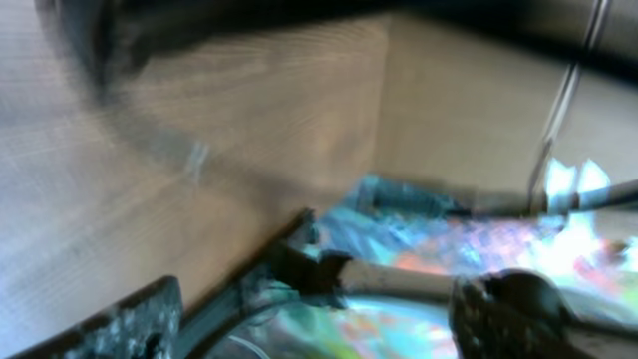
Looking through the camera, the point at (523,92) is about 30.9 inches away.
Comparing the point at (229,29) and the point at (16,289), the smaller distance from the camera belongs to the point at (16,289).
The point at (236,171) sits 17.9 inches from the camera.
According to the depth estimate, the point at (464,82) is 32.8 inches from the camera.
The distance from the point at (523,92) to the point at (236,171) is 28.6 inches.
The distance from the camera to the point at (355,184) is 36.4 inches.
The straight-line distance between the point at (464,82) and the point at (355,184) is 15.4 inches.
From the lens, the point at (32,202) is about 9.8 inches away.
